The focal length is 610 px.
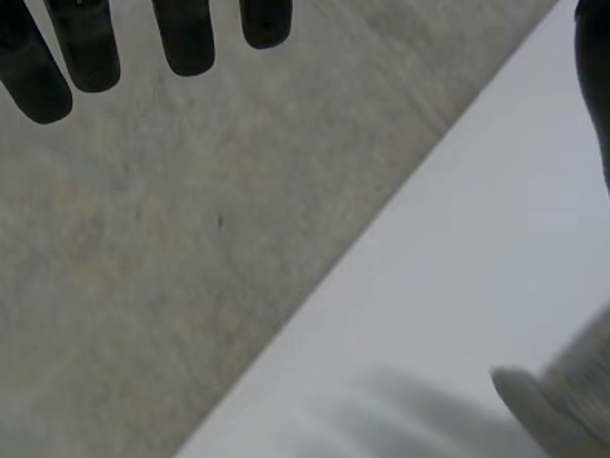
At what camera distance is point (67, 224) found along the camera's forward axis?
17.89 inches

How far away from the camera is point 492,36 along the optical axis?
23.26 inches

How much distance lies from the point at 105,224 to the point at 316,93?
20.8 cm

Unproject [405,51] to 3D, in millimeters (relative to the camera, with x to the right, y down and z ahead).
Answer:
(90, -159, 559)

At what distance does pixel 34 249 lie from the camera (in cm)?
44.6

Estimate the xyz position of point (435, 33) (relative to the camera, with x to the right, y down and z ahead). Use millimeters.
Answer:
(119, -178, 569)

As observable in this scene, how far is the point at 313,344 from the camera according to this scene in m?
0.452

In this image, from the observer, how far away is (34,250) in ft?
1.462

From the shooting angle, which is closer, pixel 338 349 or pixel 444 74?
pixel 338 349

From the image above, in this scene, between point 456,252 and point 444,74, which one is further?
point 444,74

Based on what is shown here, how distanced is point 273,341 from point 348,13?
29.1 cm

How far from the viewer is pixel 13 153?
44.1 centimetres

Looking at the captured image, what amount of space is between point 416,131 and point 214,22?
0.661 ft

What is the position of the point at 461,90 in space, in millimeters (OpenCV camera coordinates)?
(145, -129, 579)

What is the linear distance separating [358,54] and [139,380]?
33.3cm

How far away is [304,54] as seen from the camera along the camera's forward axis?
52.4 centimetres

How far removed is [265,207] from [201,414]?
0.591ft

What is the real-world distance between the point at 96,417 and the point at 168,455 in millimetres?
67

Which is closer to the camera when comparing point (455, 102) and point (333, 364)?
point (333, 364)

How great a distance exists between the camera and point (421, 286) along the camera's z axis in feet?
1.367

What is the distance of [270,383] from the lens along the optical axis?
1.480 feet
